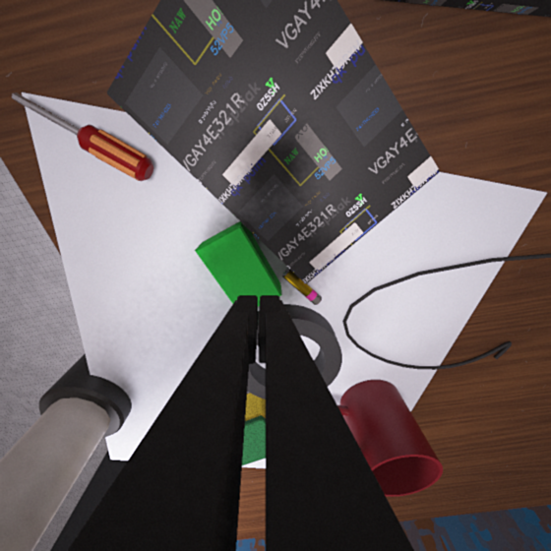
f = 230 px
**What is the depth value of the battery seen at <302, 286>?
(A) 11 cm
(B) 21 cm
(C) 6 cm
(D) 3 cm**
(B)

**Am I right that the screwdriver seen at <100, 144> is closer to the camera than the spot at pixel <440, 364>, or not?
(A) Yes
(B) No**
(A)

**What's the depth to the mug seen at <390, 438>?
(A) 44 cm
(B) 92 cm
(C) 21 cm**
(C)

